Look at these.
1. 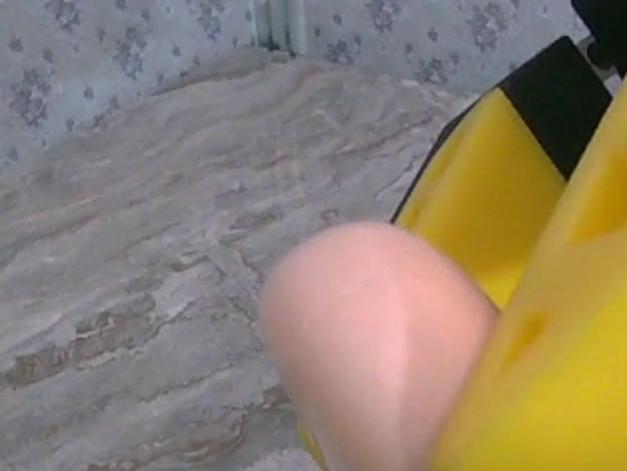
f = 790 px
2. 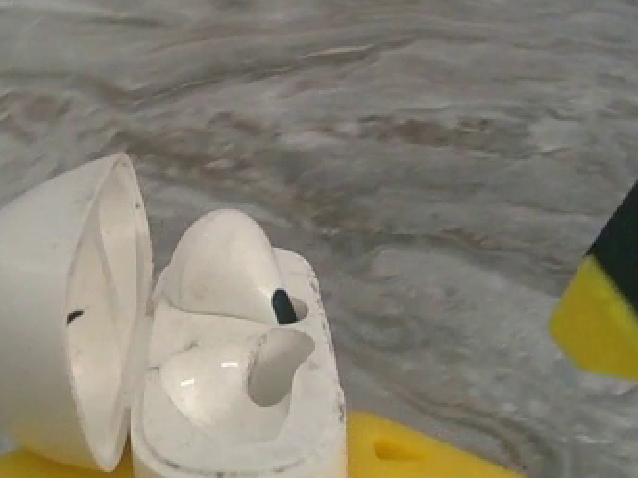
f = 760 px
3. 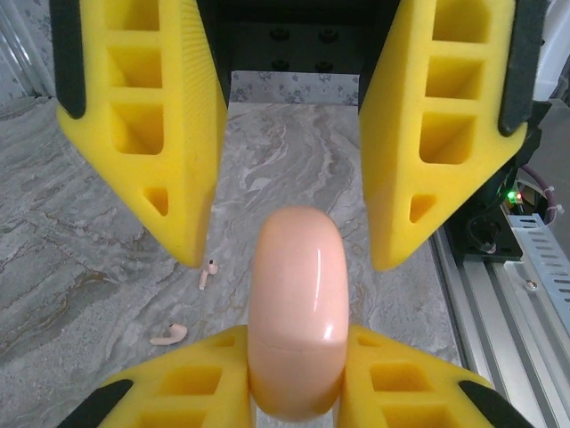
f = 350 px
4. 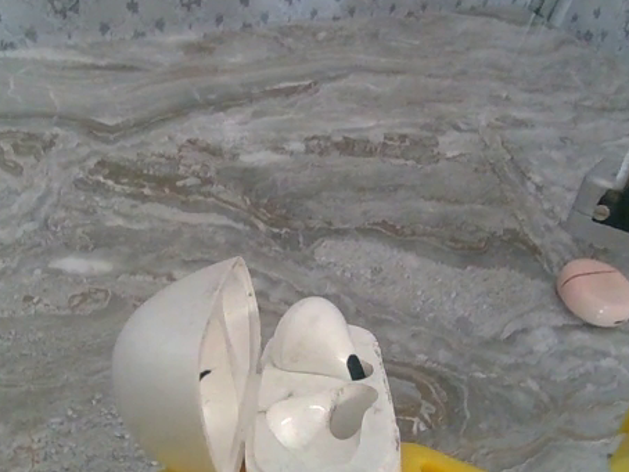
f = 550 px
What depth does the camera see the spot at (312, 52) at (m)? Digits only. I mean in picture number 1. 0.899
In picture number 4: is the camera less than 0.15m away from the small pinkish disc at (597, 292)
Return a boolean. false
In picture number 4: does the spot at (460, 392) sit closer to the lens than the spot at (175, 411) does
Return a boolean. false
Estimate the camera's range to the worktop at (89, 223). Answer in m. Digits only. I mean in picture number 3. 0.414
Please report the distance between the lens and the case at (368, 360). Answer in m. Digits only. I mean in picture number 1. 0.069
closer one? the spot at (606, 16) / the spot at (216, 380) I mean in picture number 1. spot at (606, 16)
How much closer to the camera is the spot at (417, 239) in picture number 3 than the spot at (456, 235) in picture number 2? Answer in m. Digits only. 0.350
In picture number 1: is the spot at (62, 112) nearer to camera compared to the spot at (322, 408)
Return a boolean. false
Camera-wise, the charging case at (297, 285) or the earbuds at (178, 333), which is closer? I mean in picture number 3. charging case
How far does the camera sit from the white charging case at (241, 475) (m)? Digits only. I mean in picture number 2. 0.063
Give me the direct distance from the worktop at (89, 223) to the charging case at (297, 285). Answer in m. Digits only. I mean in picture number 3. 0.424
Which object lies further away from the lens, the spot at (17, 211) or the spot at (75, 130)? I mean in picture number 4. spot at (75, 130)
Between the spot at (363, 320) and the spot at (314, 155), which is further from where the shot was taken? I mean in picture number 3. spot at (314, 155)
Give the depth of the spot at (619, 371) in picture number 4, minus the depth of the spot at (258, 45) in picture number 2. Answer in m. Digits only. -0.202
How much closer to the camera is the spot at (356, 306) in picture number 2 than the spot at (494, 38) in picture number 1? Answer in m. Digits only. 0.389
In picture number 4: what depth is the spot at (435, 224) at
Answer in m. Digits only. 0.387
